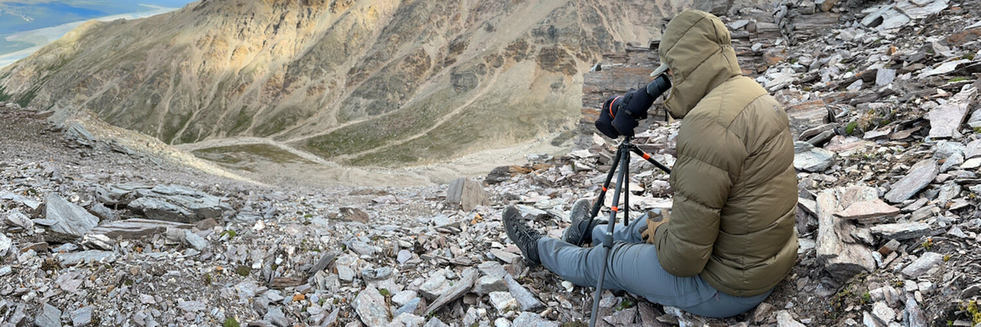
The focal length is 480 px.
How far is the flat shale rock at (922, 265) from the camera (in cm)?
378.9
